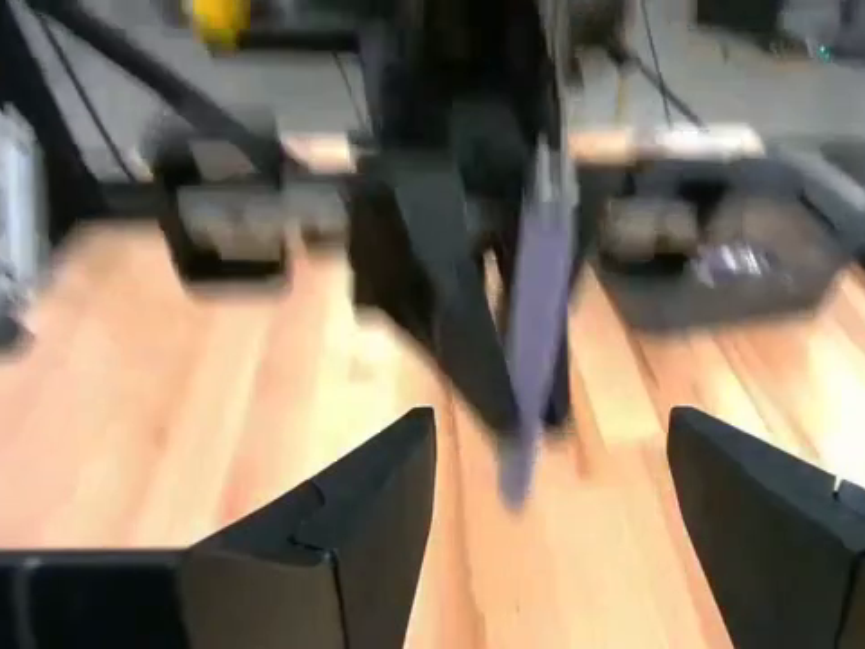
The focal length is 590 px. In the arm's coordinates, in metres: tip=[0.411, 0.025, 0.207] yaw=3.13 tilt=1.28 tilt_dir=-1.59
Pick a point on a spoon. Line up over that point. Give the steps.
Spoon: pixel (539, 309)
Spot straight below the gripper: below the picture
Offset right in the picture ≈ -0.001 m
Offset up in the picture ≈ 0.041 m
Picture right, in the arm's axes = (cos(yaw), sin(yaw)) = (cos(3.13), sin(3.13)) = (-1.000, 0.012)
Picture up, in the arm's axes = (-sin(yaw), cos(yaw)) = (-0.012, -1.000)
Move = offset right · picture right + offset up · picture up = -0.001 · (-1.000, 0.012) + 0.041 · (-0.012, -1.000) = (0.001, -0.041) m
New position = tip + move = (0.411, 0.025) + (0.001, -0.041) = (0.412, -0.016) m
Length of the move = √(0.001² + (-0.041)²) = 0.041 m
Lined up to begin with (within 0.02 m)? 0.041 ≥ 0.02, so no
